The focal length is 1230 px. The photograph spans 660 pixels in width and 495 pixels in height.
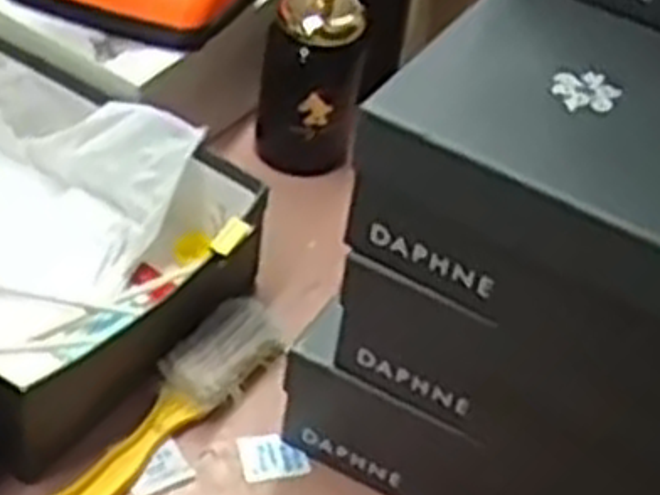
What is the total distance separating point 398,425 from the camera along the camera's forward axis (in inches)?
30.00

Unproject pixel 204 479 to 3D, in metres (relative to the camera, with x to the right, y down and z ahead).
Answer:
(-0.082, 0.153, 0.803)

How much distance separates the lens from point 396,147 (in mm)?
634

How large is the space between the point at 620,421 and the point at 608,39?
20.2cm

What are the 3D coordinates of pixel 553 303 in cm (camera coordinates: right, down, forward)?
(11.0, 2.9, 63.4)

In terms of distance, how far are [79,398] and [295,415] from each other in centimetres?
14.4

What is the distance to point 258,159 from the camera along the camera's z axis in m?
1.03

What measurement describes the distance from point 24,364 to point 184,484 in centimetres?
14.2

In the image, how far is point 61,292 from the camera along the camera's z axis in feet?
2.91

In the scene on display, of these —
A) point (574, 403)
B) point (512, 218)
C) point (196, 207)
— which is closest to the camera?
point (512, 218)

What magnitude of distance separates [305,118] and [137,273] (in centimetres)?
18.2

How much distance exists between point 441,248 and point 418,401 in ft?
0.41

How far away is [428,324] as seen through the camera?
695 mm

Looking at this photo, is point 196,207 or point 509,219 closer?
point 509,219

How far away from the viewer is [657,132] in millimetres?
654

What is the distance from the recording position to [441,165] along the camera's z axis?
62.2 centimetres

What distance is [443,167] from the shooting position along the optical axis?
0.62 meters

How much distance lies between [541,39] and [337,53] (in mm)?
288

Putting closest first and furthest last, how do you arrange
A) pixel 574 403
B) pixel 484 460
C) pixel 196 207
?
pixel 574 403
pixel 484 460
pixel 196 207

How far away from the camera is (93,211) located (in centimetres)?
89.2

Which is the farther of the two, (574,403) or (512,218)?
(574,403)

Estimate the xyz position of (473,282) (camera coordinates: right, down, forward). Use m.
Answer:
(0.074, 0.019, 0.658)

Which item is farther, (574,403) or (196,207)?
(196,207)
